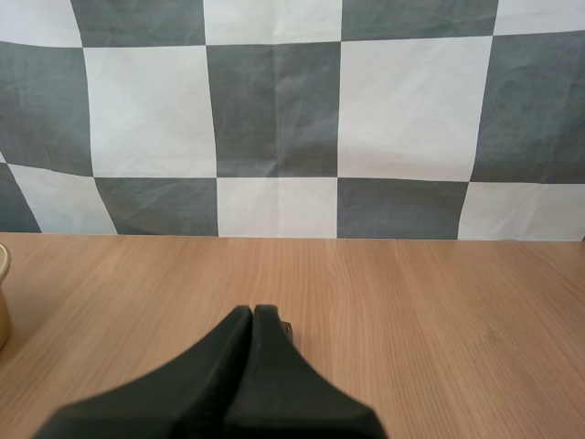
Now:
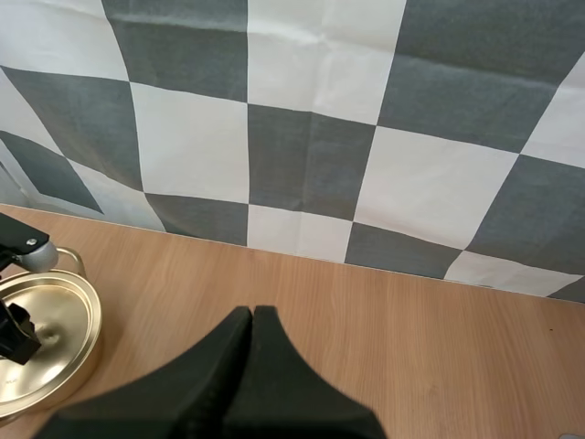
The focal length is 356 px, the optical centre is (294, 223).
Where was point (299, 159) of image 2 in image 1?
[267, 104]
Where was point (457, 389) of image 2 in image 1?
[525, 332]
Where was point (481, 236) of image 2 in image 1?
[483, 152]
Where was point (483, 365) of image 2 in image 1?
[545, 305]
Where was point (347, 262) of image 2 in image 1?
[341, 235]
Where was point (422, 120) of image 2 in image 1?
[386, 22]
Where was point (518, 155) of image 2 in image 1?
[492, 37]
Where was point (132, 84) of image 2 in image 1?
[85, 50]
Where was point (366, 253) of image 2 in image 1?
[361, 219]
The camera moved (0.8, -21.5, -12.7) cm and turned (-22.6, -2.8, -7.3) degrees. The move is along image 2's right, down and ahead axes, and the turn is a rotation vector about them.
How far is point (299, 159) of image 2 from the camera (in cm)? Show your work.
Same point in image 1: (267, 104)
Lens distortion: small
With the camera's turn undone = (267, 104) rotated by (22.6, 2.8, 7.3) degrees = (310, -89)
Disparity in y = -89 - 159 = -248 px
Pixels from centre = -89 - 223 = -312 px
Depth = (focal length * move down - pixels from centre * move ahead) / disparity = (356 * (-21.5) - (-312) * (-12.7)) / (-248) = (-7654 - 3962.4) / (-248) = -11616.4 / (-248) = 46.8 cm
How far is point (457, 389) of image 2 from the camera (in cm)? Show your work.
Same point in image 1: (525, 332)
Lens distortion: small
With the camera's turn undone = (525, 332) rotated by (22.6, 2.8, 7.3) degrees = (530, 218)
Disparity in y = 218 - 389 = -171 px
Pixels from centre = 218 - 223 = -5 px
Depth = (focal length * move down - pixels from centre * move ahead) / disparity = (356 * (-21.5) - (-5) * (-12.7)) / (-171) = (-7654 - 63.5) / (-171) = -7717.5 / (-171) = 45.1 cm
